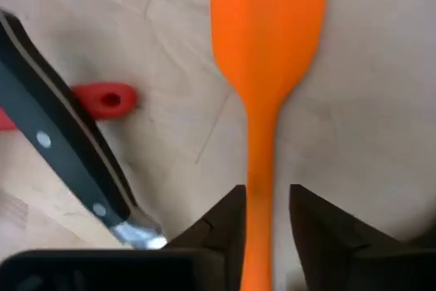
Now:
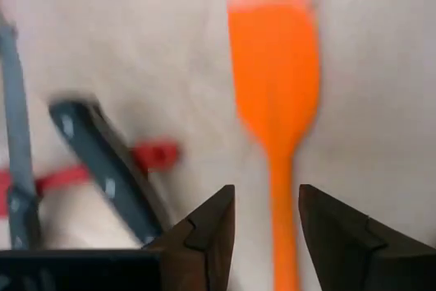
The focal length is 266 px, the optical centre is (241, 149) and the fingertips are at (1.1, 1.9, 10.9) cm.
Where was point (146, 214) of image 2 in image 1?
[100, 179]
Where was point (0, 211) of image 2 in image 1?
out of view
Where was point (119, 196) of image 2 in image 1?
[58, 154]
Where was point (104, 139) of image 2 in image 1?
[33, 69]
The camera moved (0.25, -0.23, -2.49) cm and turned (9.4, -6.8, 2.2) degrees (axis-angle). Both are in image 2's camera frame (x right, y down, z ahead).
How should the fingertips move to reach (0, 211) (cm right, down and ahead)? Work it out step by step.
In image 1: out of view, so can't triangulate
Depth by eye ≈ 20.5 cm
Right of the camera ≈ -18.8 cm
Down from the camera ≈ 4.9 cm
Offset = (right, down, depth) − fingertips = (-18.8, 4.9, 20.5) − (1.1, 1.9, 10.9) = (-19.9, 3.0, 9.6) cm
Would closing now pinch that exact spot? no
